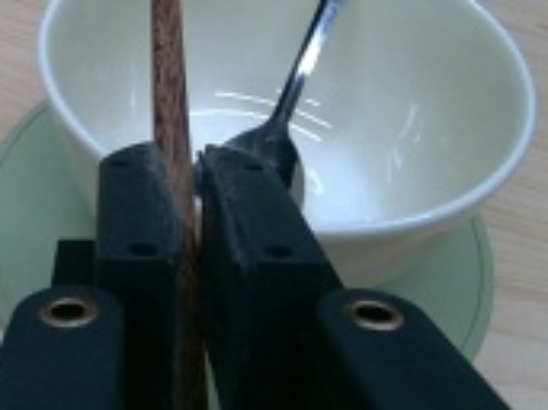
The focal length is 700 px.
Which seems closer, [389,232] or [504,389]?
[389,232]

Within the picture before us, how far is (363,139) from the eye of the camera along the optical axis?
9.18 inches

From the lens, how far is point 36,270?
19.6cm

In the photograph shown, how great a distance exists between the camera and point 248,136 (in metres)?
0.21

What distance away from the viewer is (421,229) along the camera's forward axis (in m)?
0.15

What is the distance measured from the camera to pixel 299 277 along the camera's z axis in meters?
0.08

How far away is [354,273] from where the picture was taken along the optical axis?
15.5cm

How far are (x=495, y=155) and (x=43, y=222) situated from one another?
126 millimetres

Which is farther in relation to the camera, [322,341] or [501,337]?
[501,337]

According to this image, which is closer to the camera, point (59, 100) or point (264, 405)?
point (264, 405)

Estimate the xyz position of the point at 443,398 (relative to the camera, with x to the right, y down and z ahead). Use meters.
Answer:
(0.014, 0.016, 0.064)

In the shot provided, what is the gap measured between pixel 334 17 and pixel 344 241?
96 millimetres

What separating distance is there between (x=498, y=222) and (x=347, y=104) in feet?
0.21

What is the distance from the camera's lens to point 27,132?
0.758 feet

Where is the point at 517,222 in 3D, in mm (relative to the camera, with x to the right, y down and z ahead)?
(77, 6, 250)

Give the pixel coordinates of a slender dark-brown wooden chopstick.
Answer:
[174, 40]

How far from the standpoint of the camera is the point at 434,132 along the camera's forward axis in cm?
21.3

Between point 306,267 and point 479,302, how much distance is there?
0.15 meters
